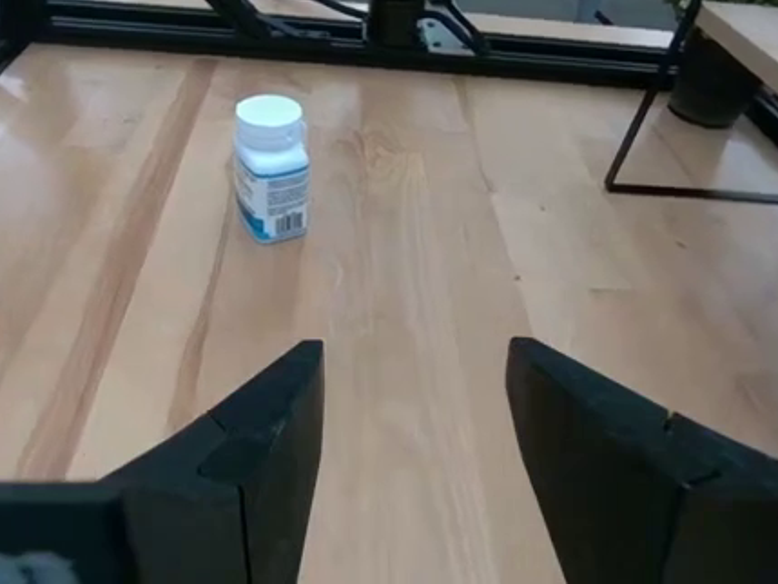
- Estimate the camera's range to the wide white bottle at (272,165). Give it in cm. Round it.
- Maybe 36 cm.
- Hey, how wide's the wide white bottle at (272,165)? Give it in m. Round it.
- 0.04 m wide.
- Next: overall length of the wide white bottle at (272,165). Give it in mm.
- Maybe 92 mm.
